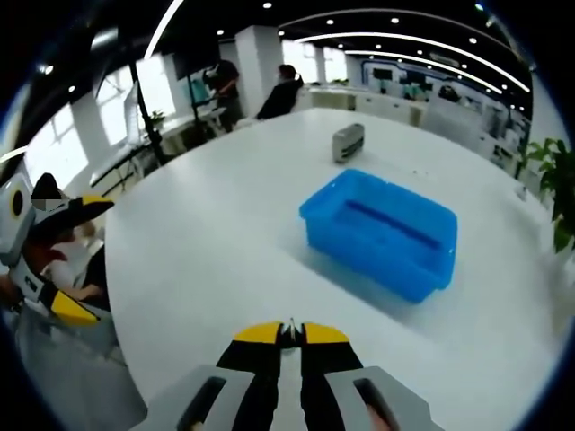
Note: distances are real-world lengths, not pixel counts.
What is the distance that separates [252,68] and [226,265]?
4021 mm

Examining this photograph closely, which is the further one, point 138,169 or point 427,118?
point 138,169

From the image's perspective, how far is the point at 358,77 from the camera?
4218mm

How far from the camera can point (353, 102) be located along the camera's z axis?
2.907 meters

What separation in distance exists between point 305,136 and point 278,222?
388mm

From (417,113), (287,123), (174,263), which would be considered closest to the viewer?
(174,263)

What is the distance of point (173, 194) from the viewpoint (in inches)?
14.77

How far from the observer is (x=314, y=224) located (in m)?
0.198

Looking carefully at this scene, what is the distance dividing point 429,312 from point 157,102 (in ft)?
14.958

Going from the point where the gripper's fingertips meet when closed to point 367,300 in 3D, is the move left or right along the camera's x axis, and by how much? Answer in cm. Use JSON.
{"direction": "right", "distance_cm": 7.5}

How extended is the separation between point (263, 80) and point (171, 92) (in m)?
1.979

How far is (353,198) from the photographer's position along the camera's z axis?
0.274m

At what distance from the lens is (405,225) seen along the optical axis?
232 millimetres

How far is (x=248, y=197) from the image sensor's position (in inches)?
12.73

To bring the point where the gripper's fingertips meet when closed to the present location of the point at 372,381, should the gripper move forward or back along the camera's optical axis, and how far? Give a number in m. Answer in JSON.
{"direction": "back", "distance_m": 0.080}

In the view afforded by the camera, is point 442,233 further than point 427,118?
No

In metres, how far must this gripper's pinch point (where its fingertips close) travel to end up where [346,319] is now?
0.067

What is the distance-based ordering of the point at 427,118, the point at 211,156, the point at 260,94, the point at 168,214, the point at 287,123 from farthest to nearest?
the point at 260,94, the point at 427,118, the point at 287,123, the point at 211,156, the point at 168,214

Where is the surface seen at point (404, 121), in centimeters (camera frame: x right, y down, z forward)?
(141.1, -132.6, 175.7)

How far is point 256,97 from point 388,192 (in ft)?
12.957

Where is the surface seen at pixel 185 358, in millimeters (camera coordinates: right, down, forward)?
(-107, 132, 139)

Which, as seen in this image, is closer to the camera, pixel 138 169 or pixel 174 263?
pixel 174 263

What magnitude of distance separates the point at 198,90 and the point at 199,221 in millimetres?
1583

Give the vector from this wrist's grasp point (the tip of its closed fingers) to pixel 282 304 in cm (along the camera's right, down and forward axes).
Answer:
(-1.2, 1.5, 5.6)

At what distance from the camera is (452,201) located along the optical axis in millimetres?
270

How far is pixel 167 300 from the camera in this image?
189 millimetres

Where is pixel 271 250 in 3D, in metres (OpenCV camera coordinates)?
(-0.023, 0.026, 0.234)
